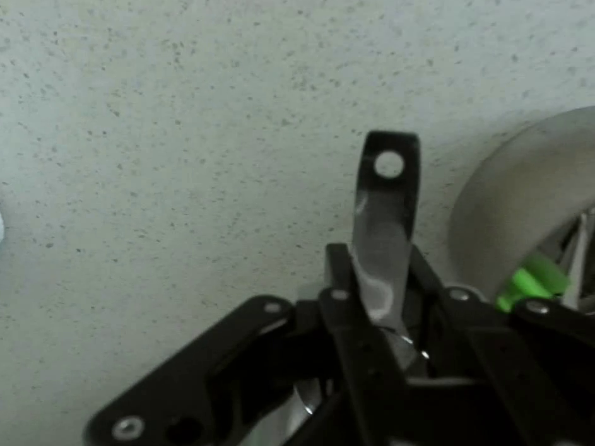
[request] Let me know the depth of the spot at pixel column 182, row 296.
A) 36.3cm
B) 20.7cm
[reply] A)
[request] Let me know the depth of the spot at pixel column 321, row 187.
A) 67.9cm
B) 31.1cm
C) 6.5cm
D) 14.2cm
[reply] B)
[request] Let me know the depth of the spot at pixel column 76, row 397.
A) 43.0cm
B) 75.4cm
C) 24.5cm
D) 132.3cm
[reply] A)
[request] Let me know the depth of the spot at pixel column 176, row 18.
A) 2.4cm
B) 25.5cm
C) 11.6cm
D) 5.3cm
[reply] B)
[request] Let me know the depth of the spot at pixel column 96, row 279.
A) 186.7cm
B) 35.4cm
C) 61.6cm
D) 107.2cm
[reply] B)
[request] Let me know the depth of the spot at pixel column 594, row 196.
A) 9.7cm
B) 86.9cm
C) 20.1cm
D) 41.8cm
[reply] C)
